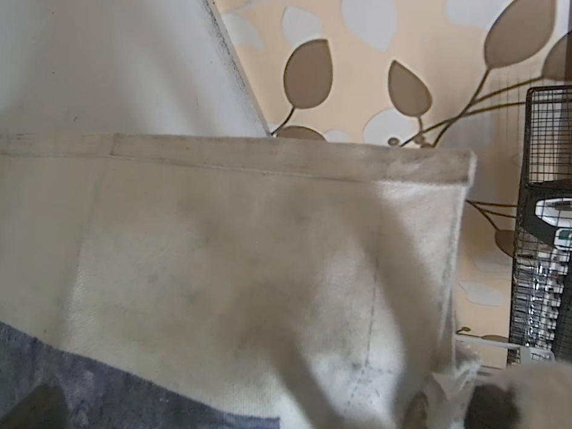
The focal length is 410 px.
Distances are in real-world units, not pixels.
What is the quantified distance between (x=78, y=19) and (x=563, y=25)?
479 mm

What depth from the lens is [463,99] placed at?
51.9 centimetres

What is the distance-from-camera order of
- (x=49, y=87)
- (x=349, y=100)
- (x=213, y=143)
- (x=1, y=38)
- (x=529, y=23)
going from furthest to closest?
(x=349, y=100) > (x=529, y=23) > (x=49, y=87) > (x=1, y=38) > (x=213, y=143)

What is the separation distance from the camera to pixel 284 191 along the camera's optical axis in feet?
0.521

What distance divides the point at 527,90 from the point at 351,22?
22.1 centimetres

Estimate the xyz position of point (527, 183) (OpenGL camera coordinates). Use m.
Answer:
(0.225, 0.029, -0.391)

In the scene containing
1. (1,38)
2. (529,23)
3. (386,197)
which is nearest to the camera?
(386,197)

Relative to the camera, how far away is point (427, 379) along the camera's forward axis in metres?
0.145

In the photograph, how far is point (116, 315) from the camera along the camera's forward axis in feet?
0.597

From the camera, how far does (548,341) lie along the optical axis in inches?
21.53

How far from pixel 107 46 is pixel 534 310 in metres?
0.548

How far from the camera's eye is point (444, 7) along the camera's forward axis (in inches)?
17.49

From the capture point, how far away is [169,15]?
1.401 ft

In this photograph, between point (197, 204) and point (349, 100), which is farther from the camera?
point (349, 100)

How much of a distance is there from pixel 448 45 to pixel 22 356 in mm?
491

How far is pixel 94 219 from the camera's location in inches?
7.61

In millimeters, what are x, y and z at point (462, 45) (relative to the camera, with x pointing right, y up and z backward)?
(205, 186, -469)

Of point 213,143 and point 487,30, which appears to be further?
point 487,30

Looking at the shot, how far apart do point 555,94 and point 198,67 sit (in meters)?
0.410

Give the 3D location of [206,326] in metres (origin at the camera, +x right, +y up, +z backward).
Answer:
(-0.032, -0.041, -0.165)

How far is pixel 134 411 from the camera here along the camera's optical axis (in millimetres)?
172

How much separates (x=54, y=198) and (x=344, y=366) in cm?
16.7

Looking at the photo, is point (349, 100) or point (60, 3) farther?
point (349, 100)
